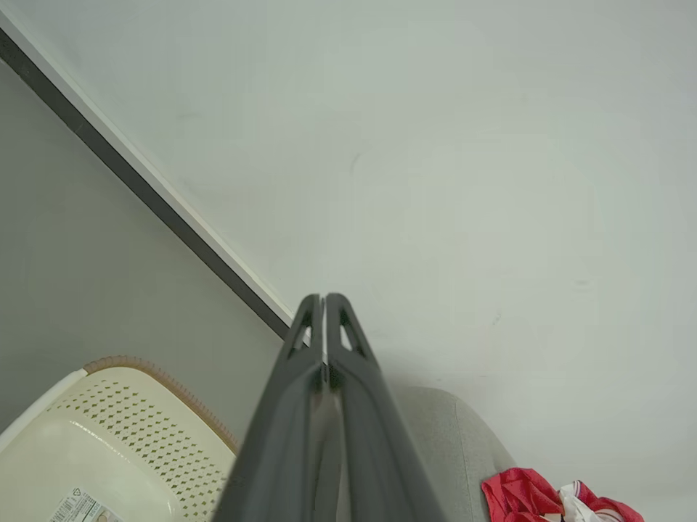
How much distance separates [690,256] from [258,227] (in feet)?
2.468

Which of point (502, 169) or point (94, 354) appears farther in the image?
point (502, 169)

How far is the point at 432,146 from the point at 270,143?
25.4 cm

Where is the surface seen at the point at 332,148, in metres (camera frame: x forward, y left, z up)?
(0.573, 0.026, 0.180)

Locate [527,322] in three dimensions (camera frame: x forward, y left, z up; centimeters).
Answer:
(74.5, -36.0, -12.5)

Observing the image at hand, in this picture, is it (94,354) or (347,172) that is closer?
(94,354)

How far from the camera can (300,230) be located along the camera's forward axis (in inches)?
26.13

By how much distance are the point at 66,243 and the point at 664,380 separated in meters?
1.195

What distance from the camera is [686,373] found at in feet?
2.579

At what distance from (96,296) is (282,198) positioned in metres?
0.336

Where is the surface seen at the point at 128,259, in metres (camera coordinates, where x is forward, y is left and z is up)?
(0.568, 0.372, 0.003)

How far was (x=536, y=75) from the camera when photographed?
0.502 meters

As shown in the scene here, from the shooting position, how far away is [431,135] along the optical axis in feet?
1.815

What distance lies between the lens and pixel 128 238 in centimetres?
58.7

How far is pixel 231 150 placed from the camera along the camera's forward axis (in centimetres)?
58.4

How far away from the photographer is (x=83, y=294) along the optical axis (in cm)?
48.0

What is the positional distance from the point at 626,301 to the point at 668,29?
1.481 feet

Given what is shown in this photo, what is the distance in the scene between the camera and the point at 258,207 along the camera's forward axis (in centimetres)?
64.1

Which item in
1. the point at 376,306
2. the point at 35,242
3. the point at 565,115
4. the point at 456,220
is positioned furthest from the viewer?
the point at 376,306

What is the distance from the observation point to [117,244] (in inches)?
22.08

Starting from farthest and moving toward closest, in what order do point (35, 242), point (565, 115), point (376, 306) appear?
point (376, 306) → point (565, 115) → point (35, 242)

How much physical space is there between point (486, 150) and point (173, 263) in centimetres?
57.3
